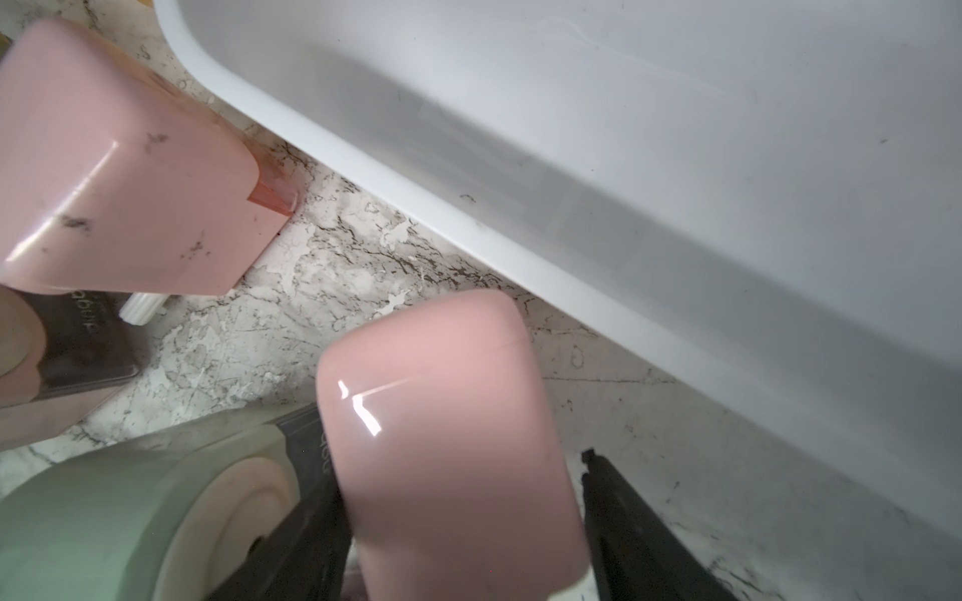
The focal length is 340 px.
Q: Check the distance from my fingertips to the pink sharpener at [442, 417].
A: 3.3cm
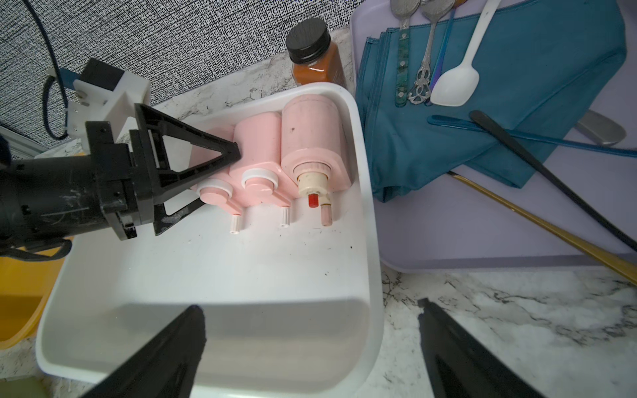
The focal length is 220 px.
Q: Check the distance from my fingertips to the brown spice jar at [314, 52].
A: 21.0cm
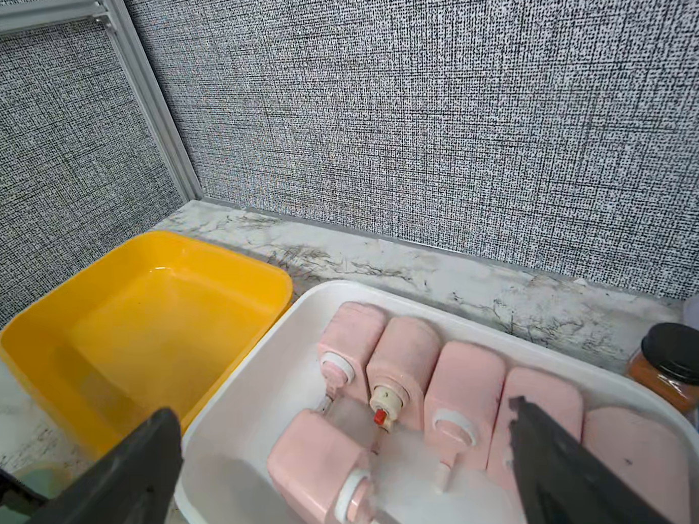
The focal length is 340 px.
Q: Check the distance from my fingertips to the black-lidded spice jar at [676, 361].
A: 28.6cm
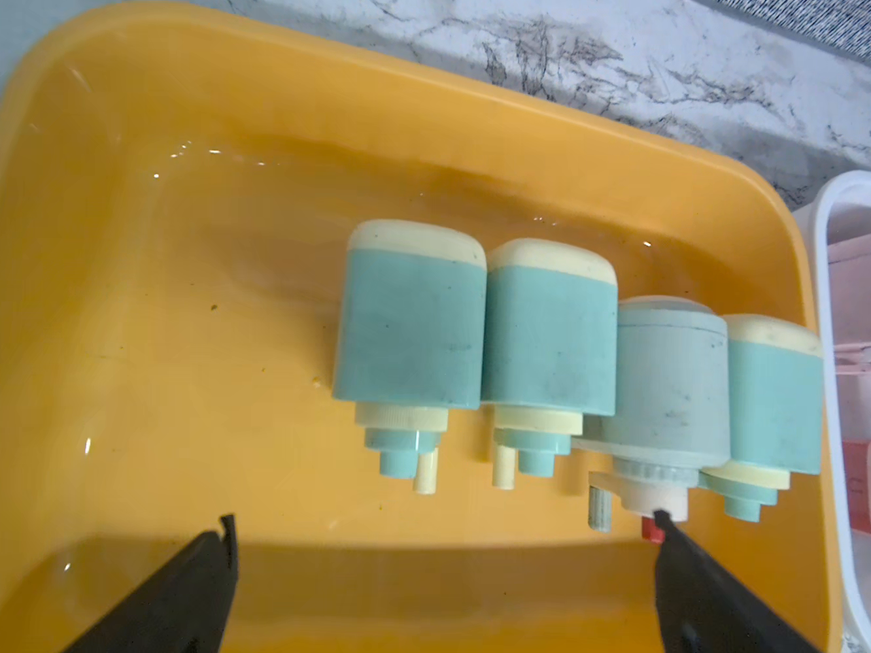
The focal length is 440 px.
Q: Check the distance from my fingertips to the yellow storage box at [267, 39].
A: 17.6cm
